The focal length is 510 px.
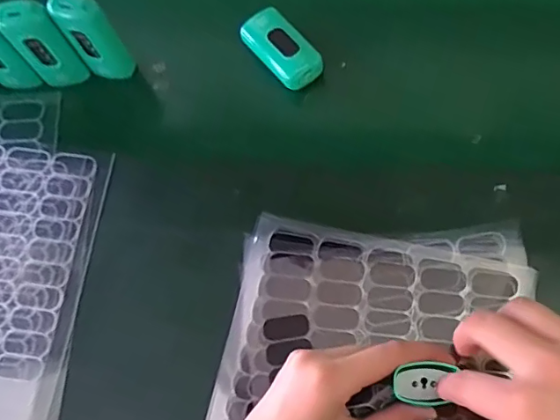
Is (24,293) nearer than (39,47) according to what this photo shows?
Yes

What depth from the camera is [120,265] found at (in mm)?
390

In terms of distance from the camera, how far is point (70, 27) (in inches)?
16.68

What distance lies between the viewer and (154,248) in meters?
0.41

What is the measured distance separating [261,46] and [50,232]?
209 millimetres

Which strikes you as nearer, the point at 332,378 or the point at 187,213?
the point at 332,378

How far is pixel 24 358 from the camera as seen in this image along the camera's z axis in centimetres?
37.7

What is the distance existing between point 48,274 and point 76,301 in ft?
0.10

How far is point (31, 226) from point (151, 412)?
161 millimetres

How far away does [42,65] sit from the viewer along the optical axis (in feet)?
1.48

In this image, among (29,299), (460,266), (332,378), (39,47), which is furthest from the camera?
(39,47)

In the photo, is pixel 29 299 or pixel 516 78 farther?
pixel 516 78

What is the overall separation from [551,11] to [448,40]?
102 millimetres

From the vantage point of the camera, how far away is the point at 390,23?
1.787ft

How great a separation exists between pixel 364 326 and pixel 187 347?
0.16m

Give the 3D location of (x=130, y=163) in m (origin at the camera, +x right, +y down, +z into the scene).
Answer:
(-0.105, -0.030, 0.417)

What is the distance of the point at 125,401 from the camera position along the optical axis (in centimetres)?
38.9

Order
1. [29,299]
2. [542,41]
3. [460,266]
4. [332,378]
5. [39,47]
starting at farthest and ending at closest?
[542,41], [39,47], [29,299], [460,266], [332,378]

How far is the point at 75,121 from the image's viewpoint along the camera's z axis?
0.45 metres

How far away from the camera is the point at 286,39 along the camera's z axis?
0.43 m

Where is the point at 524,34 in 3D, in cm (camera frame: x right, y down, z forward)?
(24.8, -17.5, 51.3)

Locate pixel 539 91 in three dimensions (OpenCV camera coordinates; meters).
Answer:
(0.269, -0.122, 0.515)

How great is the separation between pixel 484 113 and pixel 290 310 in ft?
1.08
